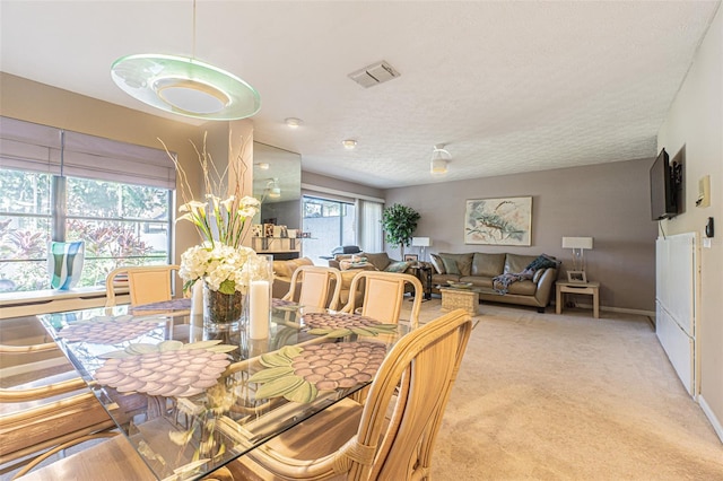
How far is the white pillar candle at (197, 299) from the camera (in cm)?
166.9
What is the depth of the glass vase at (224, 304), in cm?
148.9
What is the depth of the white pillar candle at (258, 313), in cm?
136.9
